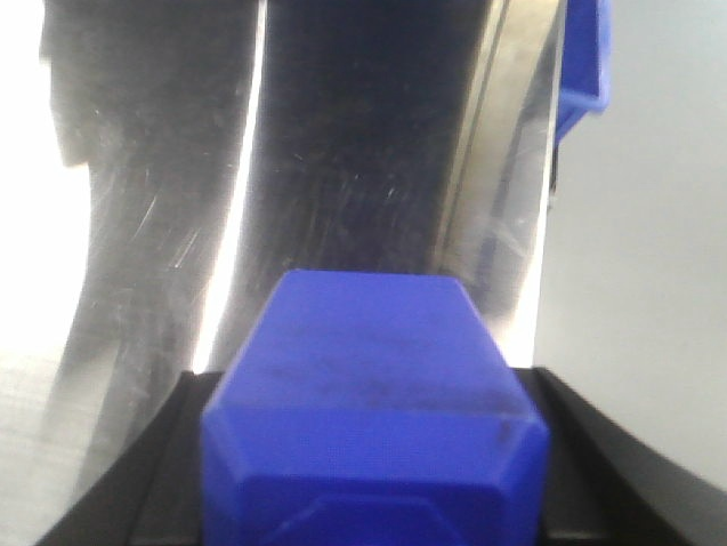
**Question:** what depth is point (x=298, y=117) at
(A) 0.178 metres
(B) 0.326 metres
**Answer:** (B)

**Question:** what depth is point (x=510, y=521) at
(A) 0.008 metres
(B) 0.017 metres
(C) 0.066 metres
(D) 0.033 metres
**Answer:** (C)

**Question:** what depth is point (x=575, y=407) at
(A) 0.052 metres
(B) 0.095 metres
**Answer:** (B)

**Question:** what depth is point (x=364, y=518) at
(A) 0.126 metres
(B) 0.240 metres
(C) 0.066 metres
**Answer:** (C)

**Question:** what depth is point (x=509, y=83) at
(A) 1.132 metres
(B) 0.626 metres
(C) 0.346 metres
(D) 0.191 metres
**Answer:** (C)

